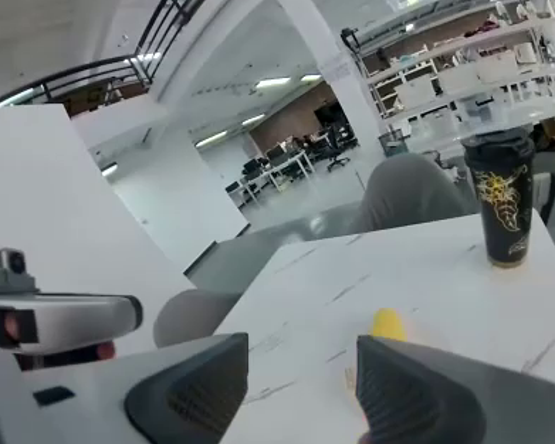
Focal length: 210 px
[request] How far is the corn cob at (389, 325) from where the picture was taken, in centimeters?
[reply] 24.5
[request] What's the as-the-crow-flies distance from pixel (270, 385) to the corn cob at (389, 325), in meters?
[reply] 0.222
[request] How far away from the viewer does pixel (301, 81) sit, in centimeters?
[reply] 499.0
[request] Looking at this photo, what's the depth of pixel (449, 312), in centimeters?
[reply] 23.2
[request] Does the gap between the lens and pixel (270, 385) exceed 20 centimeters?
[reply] yes
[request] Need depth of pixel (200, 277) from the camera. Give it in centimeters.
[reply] 370.3
